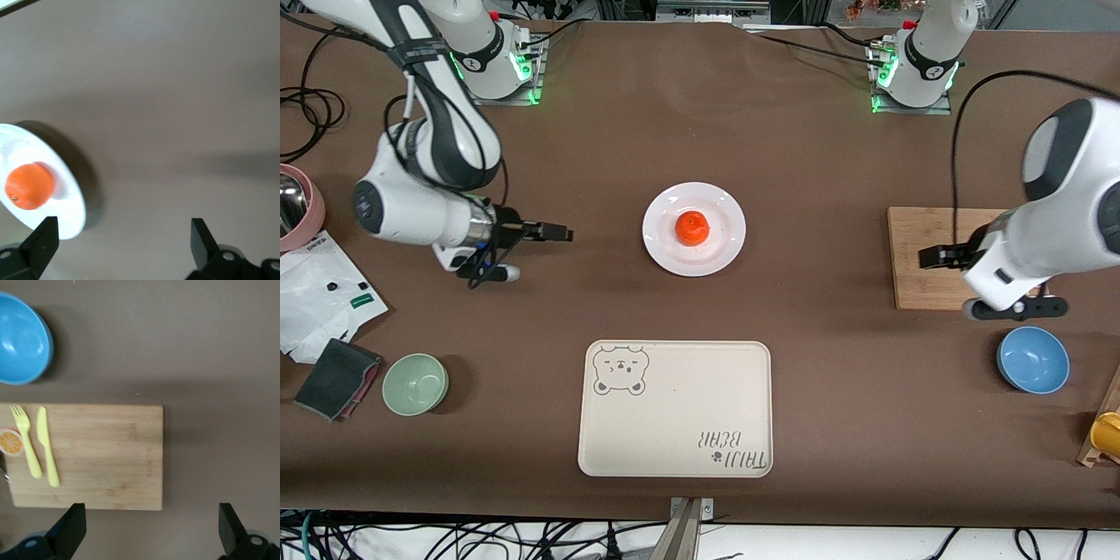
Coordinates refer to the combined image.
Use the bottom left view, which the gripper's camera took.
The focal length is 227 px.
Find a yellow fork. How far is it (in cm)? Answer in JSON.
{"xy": [28, 440], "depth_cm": 44.2}
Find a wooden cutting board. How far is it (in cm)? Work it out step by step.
Pixel: (95, 454)
Opposite edges: (3, 455), (162, 458)
Size in pixels = √((162 - 3)² + (458 - 455)²) = 159 px
Real size ≈ 32.7 cm
Depth = focal length × real size / size in pixels = 227 × 32.7 / 159 = 46.7 cm
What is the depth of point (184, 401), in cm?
43.6
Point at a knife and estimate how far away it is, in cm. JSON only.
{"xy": [46, 446], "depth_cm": 45.1}
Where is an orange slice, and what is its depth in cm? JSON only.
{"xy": [9, 442], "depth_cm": 44.8}
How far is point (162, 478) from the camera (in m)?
0.487
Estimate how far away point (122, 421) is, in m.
0.437
